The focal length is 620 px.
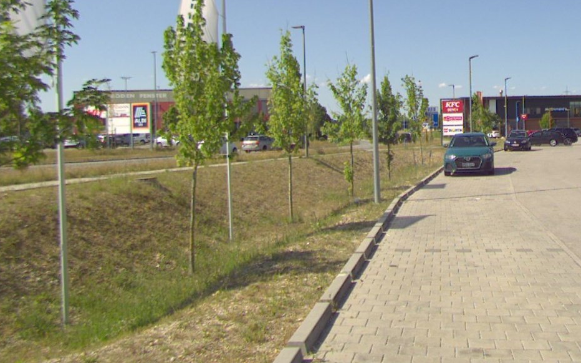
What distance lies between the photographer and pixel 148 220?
1620 cm

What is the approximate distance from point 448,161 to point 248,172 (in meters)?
9.15

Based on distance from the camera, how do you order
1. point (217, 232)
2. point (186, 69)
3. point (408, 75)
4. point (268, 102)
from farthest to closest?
point (408, 75) → point (268, 102) → point (217, 232) → point (186, 69)

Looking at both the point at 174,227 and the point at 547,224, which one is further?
the point at 174,227

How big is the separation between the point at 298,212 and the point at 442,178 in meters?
5.69

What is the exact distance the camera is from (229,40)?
13916mm

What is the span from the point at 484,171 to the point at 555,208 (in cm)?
1052

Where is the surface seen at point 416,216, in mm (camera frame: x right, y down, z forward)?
(2317, 621, 11302)

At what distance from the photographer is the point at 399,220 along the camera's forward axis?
1086 centimetres

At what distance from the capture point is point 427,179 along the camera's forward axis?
18.9 metres

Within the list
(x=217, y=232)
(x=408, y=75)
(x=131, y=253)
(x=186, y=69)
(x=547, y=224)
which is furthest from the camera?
(x=408, y=75)

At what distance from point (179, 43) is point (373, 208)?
5.39m

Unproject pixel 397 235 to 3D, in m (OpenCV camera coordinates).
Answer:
(1.60, 0.78, 9.22)

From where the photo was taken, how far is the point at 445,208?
12.2m

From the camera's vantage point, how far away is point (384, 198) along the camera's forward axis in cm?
1444

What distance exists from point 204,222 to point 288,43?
238 inches

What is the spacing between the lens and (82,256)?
13.4 meters

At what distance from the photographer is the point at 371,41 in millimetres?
13773

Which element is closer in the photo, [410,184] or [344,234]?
[344,234]

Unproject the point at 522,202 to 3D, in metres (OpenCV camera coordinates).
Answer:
(4.80, 0.45, 12.36)

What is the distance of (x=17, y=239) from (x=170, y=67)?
425 centimetres

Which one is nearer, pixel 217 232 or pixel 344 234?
pixel 344 234

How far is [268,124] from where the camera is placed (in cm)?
1956
